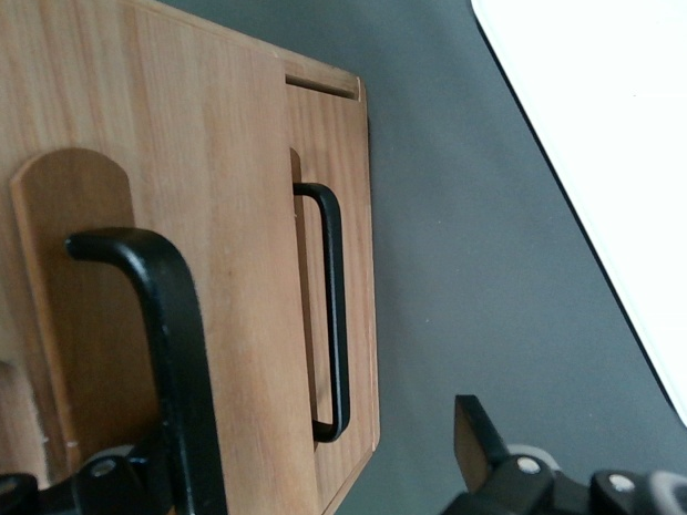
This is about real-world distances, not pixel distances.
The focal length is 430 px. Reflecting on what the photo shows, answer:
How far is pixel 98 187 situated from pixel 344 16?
293mm

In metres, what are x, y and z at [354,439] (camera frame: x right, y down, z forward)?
(0.009, 0.158, 0.371)

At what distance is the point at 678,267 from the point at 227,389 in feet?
0.968

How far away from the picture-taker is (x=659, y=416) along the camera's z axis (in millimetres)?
306

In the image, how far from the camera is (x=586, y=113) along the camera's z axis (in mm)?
285

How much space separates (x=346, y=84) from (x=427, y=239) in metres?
0.141

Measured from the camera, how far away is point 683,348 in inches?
11.30

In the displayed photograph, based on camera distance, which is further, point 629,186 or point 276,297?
point 629,186

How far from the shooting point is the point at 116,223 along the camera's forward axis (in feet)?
0.451

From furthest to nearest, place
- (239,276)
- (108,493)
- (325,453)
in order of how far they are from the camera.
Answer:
1. (325,453)
2. (239,276)
3. (108,493)

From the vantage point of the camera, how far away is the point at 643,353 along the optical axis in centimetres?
30.4

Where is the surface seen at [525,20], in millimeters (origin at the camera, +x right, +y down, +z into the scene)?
(126, -164, 290)

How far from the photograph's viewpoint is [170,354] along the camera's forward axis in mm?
107

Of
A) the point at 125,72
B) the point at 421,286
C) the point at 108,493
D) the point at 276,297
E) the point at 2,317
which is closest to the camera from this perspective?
the point at 108,493

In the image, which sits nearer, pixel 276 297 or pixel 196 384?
pixel 196 384

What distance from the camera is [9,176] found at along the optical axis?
0.381 feet

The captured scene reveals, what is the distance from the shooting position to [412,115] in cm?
34.4

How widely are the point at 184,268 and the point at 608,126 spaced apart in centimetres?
29.1

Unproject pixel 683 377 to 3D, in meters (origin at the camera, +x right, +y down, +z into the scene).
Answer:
(0.237, 0.084, 0.290)

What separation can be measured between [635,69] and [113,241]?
0.316 metres

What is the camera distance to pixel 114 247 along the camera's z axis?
4.38 inches

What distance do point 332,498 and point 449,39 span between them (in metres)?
0.370

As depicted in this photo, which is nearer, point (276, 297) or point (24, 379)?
point (24, 379)
